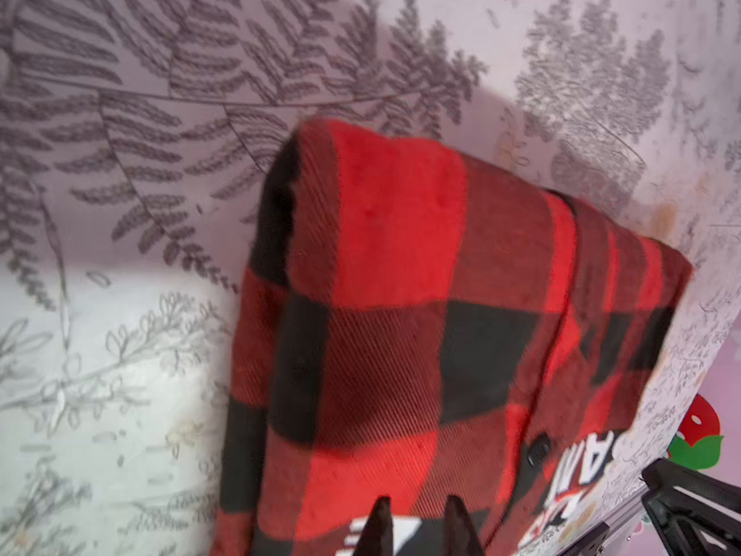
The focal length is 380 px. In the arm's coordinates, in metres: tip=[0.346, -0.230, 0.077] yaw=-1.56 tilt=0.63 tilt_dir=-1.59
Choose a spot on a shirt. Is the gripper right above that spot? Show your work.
Shirt: at (410, 324)
Spot straight below the gripper: (370, 447)
Offset right in the image ≈ 0.015 m
Offset up in the image ≈ 0.034 m
Image right, in the arm's axes = (cos(yaw), sin(yaw)) = (cos(-1.56), sin(-1.56)) = (0.011, -1.000)
Image up, in the arm's axes = (-sin(yaw), cos(yaw)) = (1.000, 0.011)
Move = offset right * image right + offset up * image up = 0.015 * (0.011, -1.000) + 0.034 * (1.000, 0.011) = (0.034, -0.015) m
Goal = tip + move = (0.346, -0.230) + (0.034, -0.015) = (0.380, -0.245) m
Distance to move = sqrt(0.034^2 + (-0.015)^2) = 0.037 m
Lined up (within 0.02 m)? 0.037 >= 0.02, so no
